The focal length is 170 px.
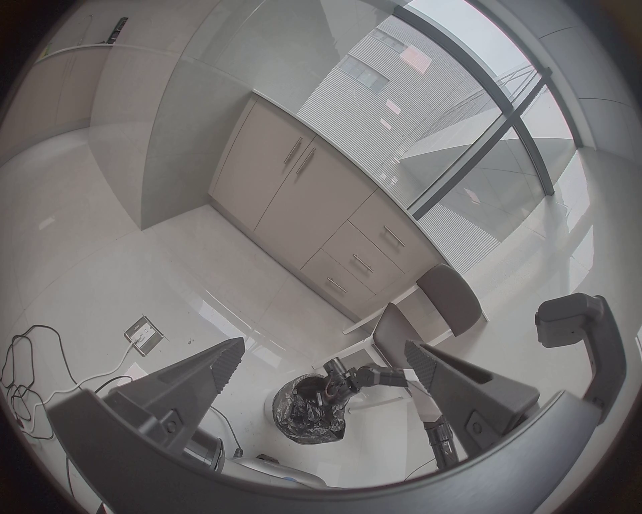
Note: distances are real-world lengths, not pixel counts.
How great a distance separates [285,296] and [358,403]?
77.9 centimetres

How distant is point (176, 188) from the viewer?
691 millimetres

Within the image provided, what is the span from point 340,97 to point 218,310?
1.544 meters

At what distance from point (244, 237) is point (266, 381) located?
0.865m

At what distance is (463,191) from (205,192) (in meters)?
1.804

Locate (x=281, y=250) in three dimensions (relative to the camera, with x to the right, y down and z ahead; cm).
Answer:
(-24.4, -4.3, 104.6)

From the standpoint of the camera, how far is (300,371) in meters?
0.764

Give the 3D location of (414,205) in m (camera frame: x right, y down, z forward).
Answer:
(0.708, -0.392, 1.185)

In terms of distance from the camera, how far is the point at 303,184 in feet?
2.704

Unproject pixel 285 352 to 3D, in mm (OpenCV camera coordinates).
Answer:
(-175, 473, 788)

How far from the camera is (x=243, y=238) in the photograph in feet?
3.594

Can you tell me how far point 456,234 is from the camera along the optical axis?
1.180 meters

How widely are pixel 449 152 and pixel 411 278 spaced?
0.949 meters

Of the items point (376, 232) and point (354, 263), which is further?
point (354, 263)

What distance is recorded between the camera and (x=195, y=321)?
0.606m

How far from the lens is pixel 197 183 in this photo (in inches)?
32.31

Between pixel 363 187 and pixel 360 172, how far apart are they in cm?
7.0

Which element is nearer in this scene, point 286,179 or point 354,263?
point 286,179

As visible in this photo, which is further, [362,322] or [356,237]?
[362,322]

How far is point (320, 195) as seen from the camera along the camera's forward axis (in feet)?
2.732

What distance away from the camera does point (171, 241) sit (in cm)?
72.7
